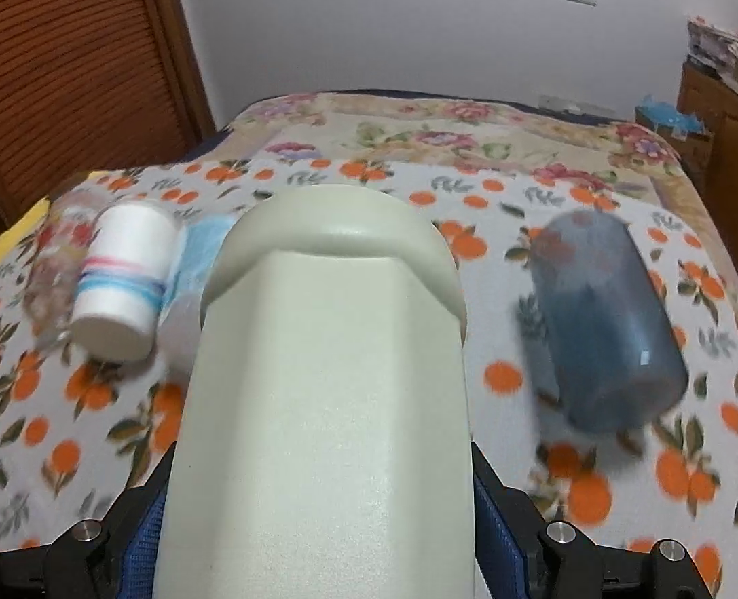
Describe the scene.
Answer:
Several containers sit on a white fabric printed with oranges and leaves, with a floral fabric behind it. A large pale, smooth object fills the middle foreground, with black and blue gripper parts on either side. A pale wall, a brown slatted panel and some wooden furniture are in the background.
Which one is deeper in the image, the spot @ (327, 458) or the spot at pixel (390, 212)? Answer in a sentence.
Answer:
Depth comparison of the spot at pixel (390, 212) and the spot @ (327, 458): the farther is the spot at pixel (390, 212).
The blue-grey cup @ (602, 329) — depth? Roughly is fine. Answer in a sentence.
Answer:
From the lens, the blue-grey cup @ (602, 329) is about 155 mm away.
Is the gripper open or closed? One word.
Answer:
Open
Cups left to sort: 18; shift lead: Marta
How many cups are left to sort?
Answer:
18 cups
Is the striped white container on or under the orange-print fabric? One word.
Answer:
On
